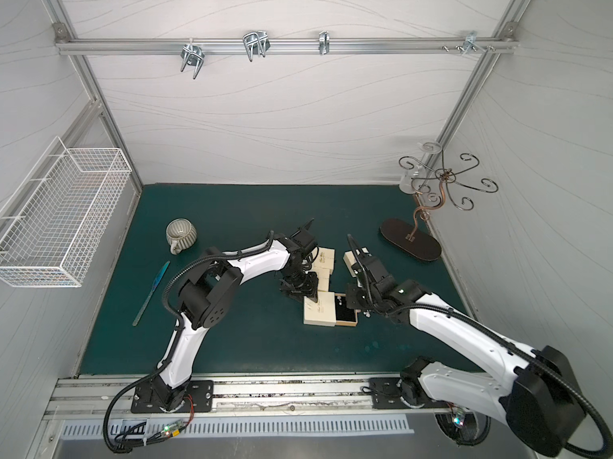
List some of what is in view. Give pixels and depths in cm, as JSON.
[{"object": "metal jewelry tree stand", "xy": [435, 178], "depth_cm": 82.4}, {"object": "grey ribbed ceramic mug", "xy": [181, 232], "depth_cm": 107.4}]
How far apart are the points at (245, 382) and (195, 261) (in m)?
0.478
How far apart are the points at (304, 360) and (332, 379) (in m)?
0.086
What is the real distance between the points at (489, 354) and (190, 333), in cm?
50.4
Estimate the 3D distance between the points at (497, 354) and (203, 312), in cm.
47.7
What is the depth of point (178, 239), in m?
0.978
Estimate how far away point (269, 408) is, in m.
0.738
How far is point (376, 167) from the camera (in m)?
1.214
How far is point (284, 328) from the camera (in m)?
0.870
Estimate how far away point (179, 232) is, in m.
1.074
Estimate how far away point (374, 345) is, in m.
0.837
